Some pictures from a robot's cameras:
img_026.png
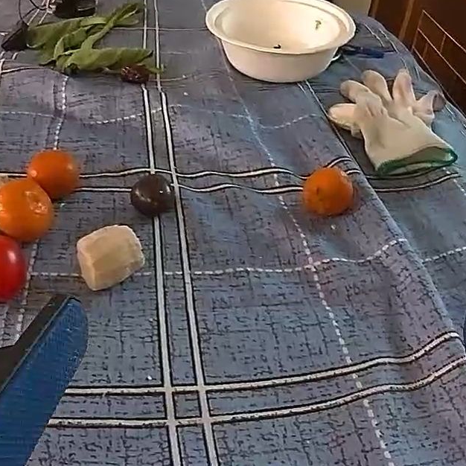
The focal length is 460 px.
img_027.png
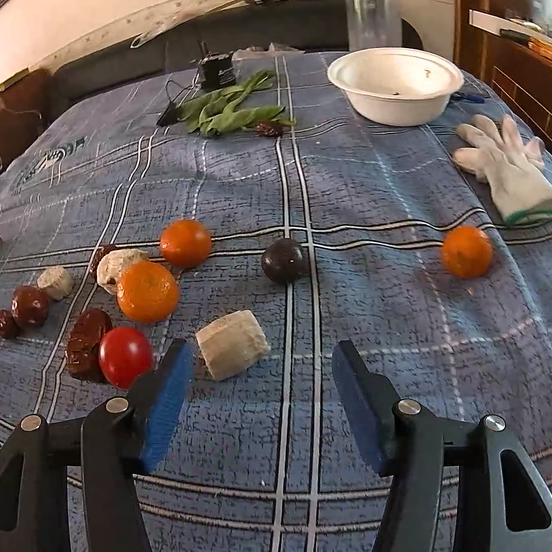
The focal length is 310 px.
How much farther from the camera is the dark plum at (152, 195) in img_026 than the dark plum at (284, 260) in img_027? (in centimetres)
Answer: 9.1 cm
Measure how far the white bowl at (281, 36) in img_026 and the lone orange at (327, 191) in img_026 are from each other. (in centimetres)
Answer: 26.3 cm
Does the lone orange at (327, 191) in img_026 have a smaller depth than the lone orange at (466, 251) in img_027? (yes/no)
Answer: no
